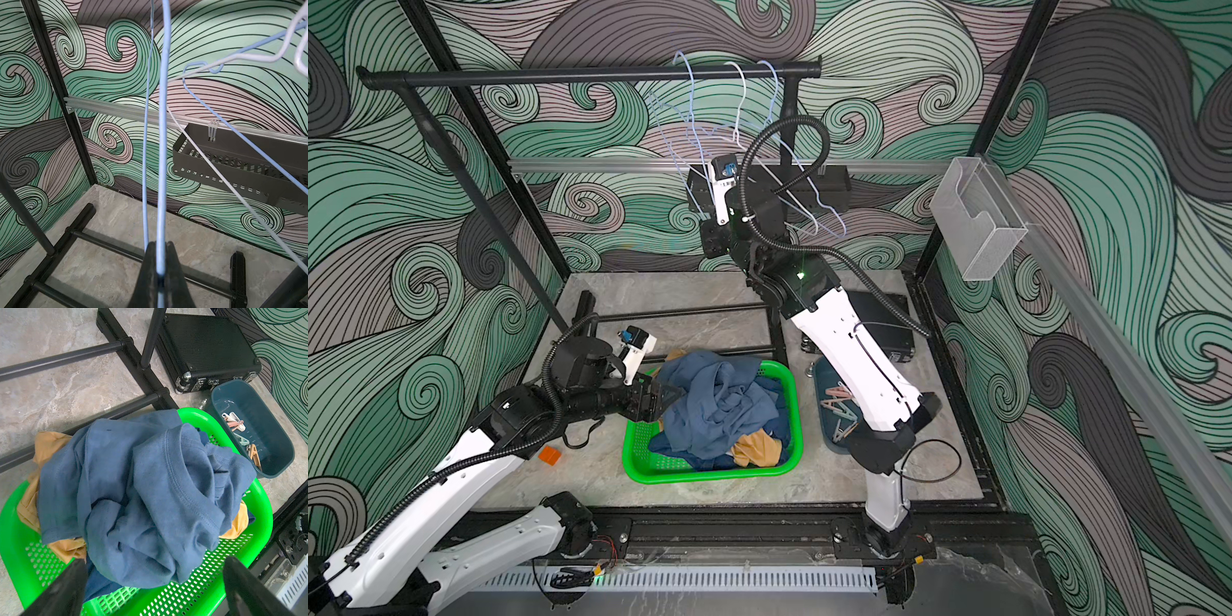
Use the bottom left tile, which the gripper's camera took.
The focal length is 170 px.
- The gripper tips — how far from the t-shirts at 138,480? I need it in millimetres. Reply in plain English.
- The straight-line distance between the gripper tips and the t-shirts at 138,480 is 104 millimeters.
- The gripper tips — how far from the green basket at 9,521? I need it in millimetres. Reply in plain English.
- The straight-line distance between the gripper tips and the green basket at 9,521 is 202 millimeters.
